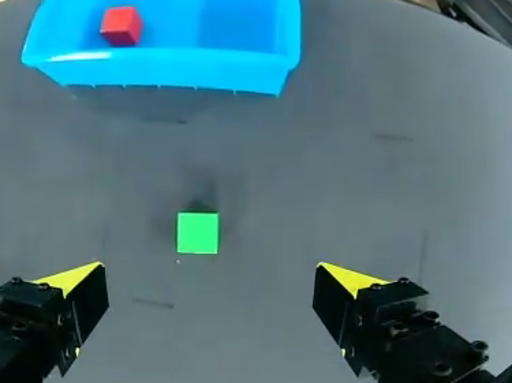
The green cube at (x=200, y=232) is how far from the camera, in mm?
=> Roughly 202 mm.
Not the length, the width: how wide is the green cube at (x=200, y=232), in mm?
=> Roughly 30 mm.
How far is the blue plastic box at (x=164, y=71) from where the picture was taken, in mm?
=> Roughly 215 mm.
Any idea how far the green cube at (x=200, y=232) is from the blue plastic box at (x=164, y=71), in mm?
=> Roughly 126 mm.
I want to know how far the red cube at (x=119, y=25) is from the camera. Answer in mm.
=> Roughly 229 mm.
